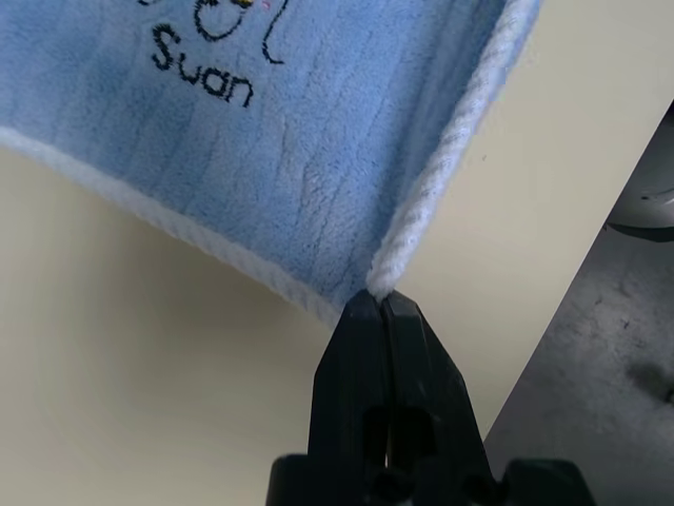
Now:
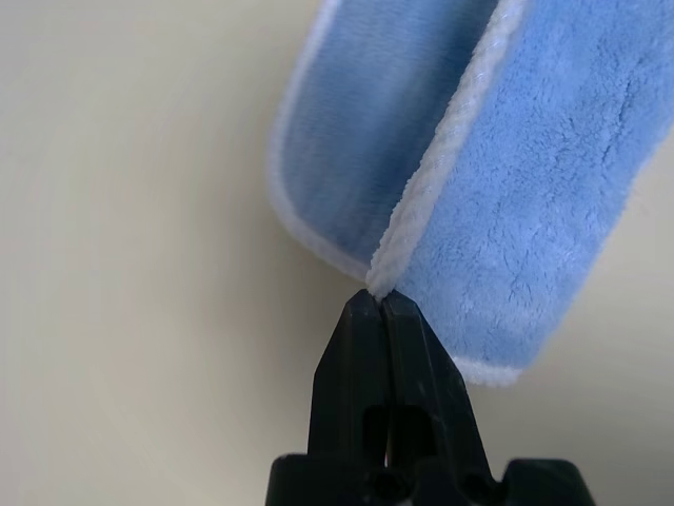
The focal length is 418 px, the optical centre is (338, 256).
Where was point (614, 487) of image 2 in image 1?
hidden
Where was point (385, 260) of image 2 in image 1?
moved
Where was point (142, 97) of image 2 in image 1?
out of view
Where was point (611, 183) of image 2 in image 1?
[302, 36]
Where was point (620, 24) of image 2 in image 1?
out of view
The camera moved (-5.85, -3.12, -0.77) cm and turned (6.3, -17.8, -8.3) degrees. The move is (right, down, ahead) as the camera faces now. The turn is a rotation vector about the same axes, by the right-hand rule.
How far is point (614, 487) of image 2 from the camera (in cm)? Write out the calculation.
Match in image 1: hidden, so can't triangulate
Depth by eye ≈ 19.3 cm
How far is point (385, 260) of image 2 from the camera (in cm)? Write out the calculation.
Match in image 1: it moved, so can't triangulate
Depth by eye ≈ 11.7 cm
